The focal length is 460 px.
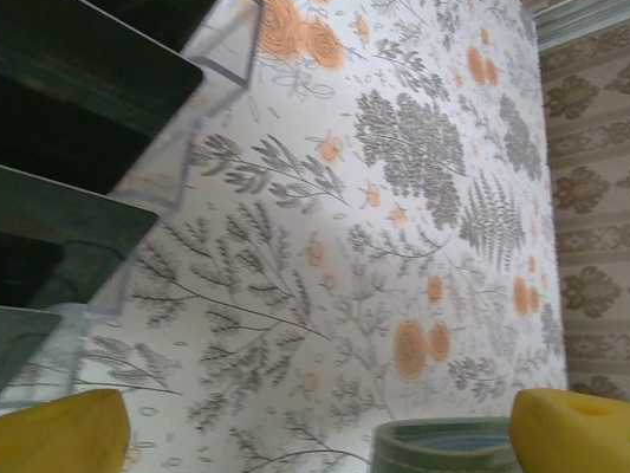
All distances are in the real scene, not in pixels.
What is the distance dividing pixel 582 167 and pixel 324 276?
0.535 m

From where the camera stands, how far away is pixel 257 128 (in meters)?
0.232

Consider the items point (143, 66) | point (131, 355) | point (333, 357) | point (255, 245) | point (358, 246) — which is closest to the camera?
point (143, 66)

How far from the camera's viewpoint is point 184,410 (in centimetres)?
18.5

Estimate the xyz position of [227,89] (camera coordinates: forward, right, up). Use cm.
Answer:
(22.2, -4.2, 7.1)

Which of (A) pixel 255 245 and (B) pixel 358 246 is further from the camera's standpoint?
(B) pixel 358 246

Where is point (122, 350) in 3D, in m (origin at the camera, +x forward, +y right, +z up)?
(0.170, -0.071, -0.042)

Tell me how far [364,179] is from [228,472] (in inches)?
7.16

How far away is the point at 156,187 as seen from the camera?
18.9 centimetres

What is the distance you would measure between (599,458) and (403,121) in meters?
0.294

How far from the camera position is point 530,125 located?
0.562 metres

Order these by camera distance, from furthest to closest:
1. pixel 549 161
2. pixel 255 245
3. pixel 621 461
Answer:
pixel 549 161 > pixel 255 245 > pixel 621 461

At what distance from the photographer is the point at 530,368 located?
0.460 meters

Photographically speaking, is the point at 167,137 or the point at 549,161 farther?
the point at 549,161

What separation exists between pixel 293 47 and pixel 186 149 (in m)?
0.101

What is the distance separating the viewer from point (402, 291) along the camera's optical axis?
308mm

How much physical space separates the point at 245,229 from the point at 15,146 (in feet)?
0.410

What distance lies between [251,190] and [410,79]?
0.195 meters

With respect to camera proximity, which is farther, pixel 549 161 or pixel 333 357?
pixel 549 161

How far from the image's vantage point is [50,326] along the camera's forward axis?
0.114 meters

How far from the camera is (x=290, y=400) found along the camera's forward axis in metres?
0.225

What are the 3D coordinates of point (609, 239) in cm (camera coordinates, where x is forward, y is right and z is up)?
(58.6, 38.4, -0.4)

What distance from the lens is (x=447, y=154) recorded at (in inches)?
15.11
